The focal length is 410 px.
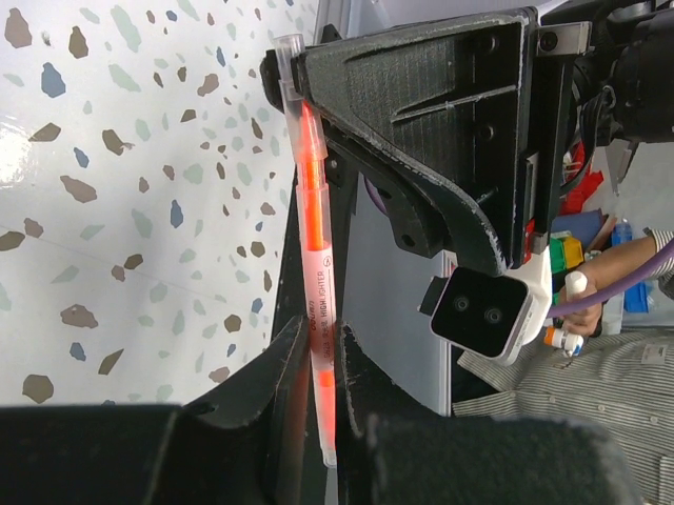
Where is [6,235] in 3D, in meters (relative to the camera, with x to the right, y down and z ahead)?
(-0.166, -0.010, 0.200)

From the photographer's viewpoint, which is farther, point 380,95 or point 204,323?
point 204,323

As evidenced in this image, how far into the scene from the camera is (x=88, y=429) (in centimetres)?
3.2

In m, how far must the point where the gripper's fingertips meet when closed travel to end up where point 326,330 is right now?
0.015

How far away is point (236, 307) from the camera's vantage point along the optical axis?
33.5cm

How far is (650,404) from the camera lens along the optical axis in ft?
2.297

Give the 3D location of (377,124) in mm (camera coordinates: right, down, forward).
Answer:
(10, -40, 125)

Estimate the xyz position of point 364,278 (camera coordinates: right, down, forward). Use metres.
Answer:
(0.027, 0.029, 0.536)

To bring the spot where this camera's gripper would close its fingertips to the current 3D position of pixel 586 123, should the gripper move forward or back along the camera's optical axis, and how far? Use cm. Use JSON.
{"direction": "forward", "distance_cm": 4.7}

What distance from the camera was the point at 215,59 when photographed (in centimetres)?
33.7

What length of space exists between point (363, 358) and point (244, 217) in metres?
0.274

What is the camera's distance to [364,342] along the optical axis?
0.521 meters

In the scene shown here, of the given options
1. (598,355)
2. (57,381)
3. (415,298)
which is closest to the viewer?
(57,381)

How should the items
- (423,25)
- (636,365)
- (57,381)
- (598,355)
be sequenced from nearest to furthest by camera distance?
(423,25) < (57,381) < (636,365) < (598,355)

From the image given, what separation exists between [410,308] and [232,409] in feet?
2.054

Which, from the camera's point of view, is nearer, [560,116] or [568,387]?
[560,116]

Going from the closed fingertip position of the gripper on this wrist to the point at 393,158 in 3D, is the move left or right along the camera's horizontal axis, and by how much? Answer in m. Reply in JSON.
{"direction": "right", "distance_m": 0.024}

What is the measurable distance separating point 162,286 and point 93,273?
4.7 cm

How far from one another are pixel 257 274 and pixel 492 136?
253 mm

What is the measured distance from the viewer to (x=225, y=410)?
0.068 metres

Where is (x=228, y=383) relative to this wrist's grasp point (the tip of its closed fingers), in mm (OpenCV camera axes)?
(-16, 2, -63)

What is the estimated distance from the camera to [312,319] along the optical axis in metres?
0.134

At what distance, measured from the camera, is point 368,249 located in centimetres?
55.3

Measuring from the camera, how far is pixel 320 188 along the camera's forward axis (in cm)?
12.0

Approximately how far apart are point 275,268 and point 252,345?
75 mm

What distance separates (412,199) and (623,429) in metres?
0.792

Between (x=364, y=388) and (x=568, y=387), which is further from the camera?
(x=568, y=387)
